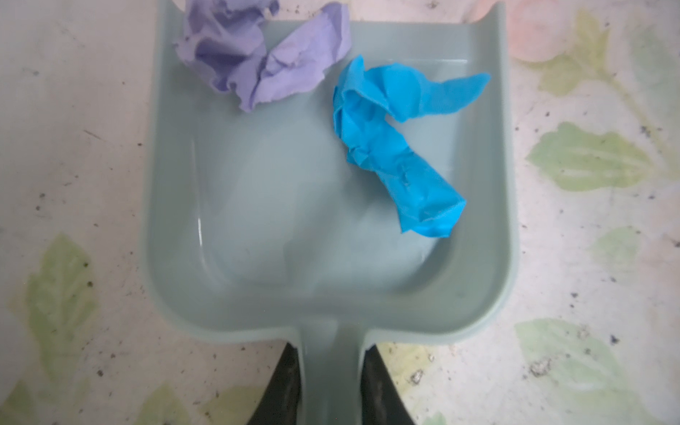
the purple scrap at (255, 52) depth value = 9.6 cm
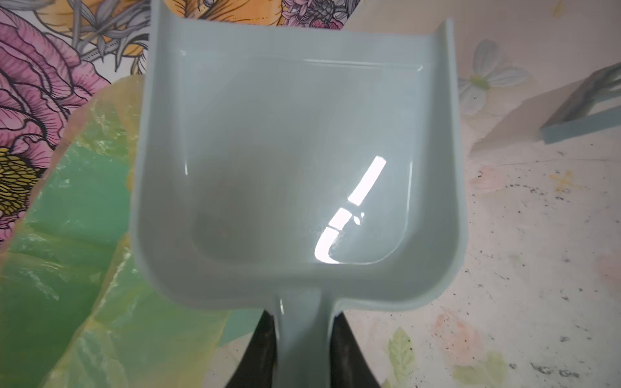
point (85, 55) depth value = 25.6 cm
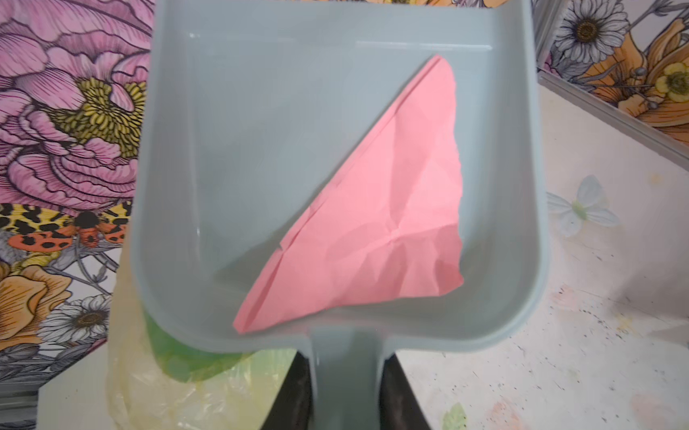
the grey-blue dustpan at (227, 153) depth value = 10.4 cm
